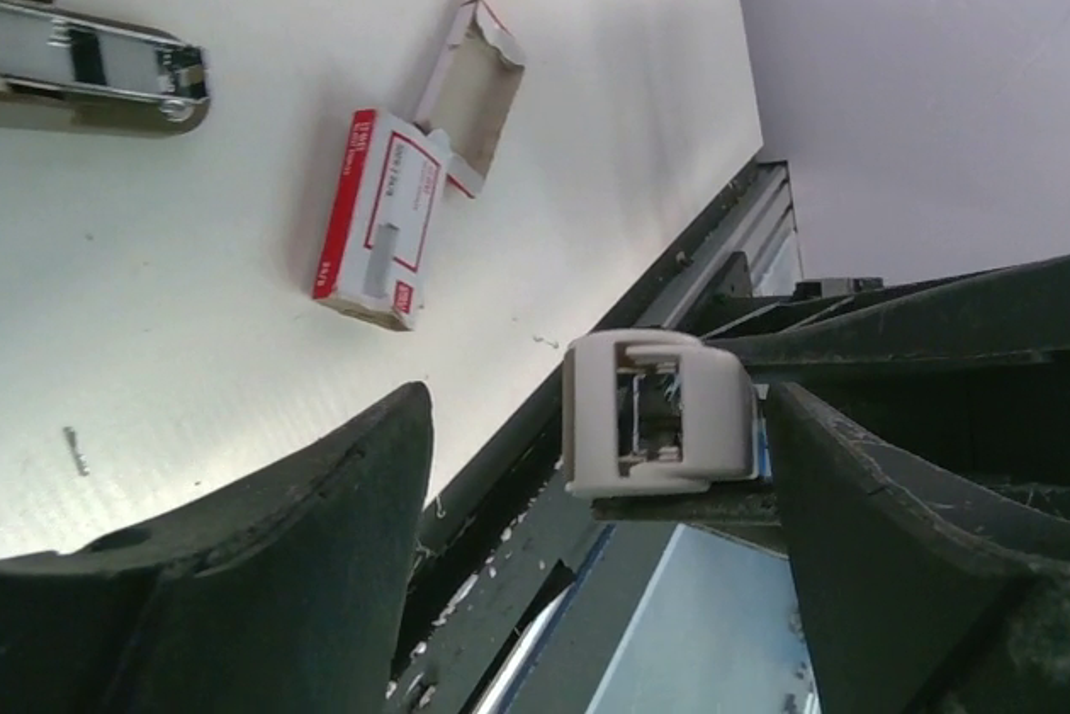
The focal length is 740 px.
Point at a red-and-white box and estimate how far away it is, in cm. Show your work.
Location: (394, 160)
Opposite edges: (362, 317), (407, 122)
Apparent span = sqrt((407 - 362)^2 + (317 - 122)^2) = 200 px
Physical span: about 6.9 cm
Depth = focal length * physical span / apparent span = 740 * 6.9 / 200 = 25.5 cm
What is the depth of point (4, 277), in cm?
16.1
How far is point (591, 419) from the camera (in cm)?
12.5
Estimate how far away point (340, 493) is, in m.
0.097
